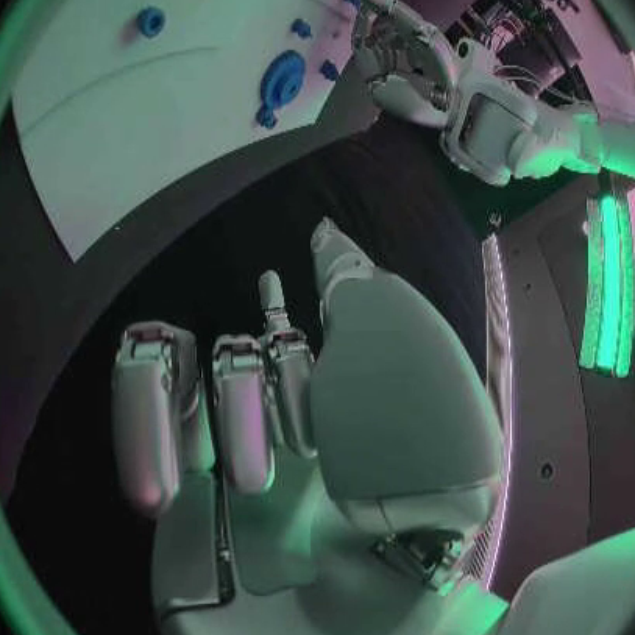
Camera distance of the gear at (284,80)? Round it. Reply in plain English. 17 cm from the camera.
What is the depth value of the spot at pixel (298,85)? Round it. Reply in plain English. About 19 cm.
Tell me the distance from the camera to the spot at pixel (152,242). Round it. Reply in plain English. Roughly 21 cm from the viewpoint.
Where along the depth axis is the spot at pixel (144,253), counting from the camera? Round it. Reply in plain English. About 21 cm from the camera.
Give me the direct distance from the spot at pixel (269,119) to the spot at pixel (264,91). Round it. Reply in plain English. About 3 cm, straight-line.
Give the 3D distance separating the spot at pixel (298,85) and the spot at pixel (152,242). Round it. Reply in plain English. 23 cm or so.
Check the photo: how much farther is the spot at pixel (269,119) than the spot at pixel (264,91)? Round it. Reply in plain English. Roughly 3 cm farther from the camera.
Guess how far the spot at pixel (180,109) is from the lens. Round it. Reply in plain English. Roughly 12 cm.
